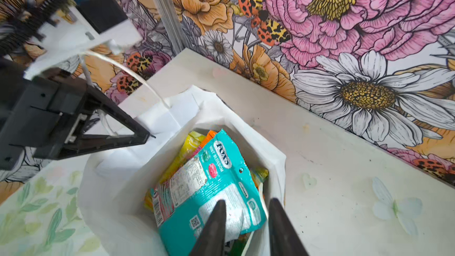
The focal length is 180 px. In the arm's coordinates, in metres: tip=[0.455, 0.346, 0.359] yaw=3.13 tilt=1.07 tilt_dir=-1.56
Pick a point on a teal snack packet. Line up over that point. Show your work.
Teal snack packet: pixel (214, 177)
Spot straight below the gripper: (252, 222)
Gap right in the picture: about -0.049 m
Gap up in the picture: about 0.045 m
Picture right, in the arm's axes = (cos(yaw), sin(yaw)) = (cos(3.13), sin(3.13)) = (-1.000, 0.012)
Picture up, in the arm's axes = (-sin(yaw), cos(yaw)) = (-0.012, -1.000)
Move = gap right * picture right + gap up * picture up = -0.049 * (-1.000, 0.012) + 0.045 * (-0.012, -1.000) = (0.048, -0.046) m
Target = tip + move = (0.455, 0.346) + (0.048, -0.046) = (0.503, 0.300) m
Distance to move = sqrt(0.048^2 + (-0.046)^2) = 0.066 m
Lined up before moving (within 0.02 m)? 0.066 >= 0.02, so no
